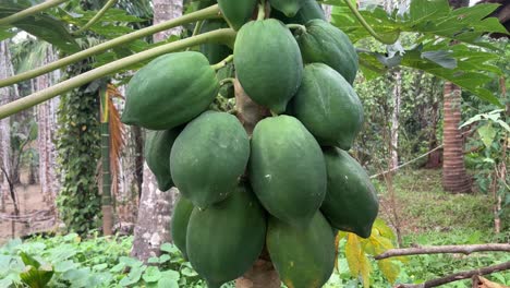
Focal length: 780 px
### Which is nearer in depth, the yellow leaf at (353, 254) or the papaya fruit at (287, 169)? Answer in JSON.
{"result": "papaya fruit"}

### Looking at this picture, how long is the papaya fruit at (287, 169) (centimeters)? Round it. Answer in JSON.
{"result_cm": 21}

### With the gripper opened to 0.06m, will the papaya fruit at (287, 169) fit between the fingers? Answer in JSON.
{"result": false}

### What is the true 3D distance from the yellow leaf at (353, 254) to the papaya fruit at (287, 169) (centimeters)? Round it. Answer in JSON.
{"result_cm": 53}

